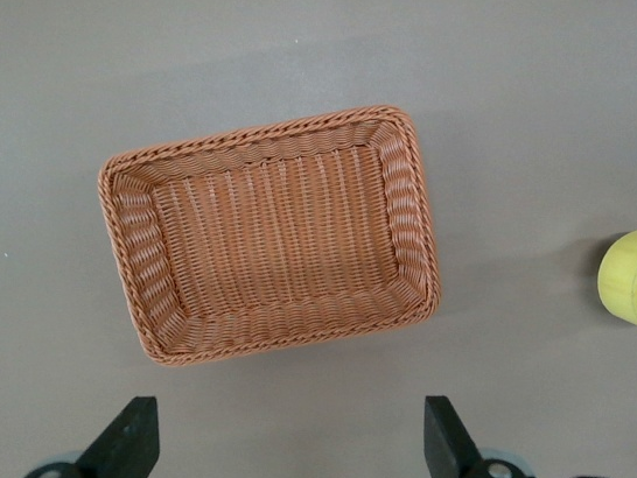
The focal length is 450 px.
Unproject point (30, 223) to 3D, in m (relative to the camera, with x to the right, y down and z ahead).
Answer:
(-0.346, -0.019, 0.542)

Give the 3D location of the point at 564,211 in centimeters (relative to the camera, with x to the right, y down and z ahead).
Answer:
(30.0, -3.4, 54.8)

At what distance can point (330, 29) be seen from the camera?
51.1 centimetres

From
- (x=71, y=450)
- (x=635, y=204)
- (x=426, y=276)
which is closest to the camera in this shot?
(x=426, y=276)

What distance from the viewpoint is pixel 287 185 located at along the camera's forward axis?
1.745 ft

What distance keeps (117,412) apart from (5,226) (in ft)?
0.880

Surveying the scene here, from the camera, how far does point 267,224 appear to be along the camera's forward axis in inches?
21.22

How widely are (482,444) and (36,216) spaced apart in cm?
63.2

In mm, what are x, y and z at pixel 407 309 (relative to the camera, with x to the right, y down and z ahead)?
(100, 79, 507)

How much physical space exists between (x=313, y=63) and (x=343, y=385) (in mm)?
395

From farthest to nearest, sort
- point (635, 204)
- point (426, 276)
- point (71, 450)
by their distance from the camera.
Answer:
point (71, 450) > point (635, 204) > point (426, 276)

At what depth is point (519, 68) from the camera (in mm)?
520

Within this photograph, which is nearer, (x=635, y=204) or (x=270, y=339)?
(x=270, y=339)

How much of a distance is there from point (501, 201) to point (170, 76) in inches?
16.38

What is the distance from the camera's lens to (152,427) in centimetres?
14.7

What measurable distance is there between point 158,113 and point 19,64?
0.543 ft

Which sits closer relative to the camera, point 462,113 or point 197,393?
point 462,113

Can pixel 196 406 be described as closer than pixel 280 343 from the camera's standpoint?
No

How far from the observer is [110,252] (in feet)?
1.799

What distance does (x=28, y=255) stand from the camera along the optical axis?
548mm

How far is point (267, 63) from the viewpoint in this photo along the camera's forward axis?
1.693 ft

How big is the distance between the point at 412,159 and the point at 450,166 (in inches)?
3.36

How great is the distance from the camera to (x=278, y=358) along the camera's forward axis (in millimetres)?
572
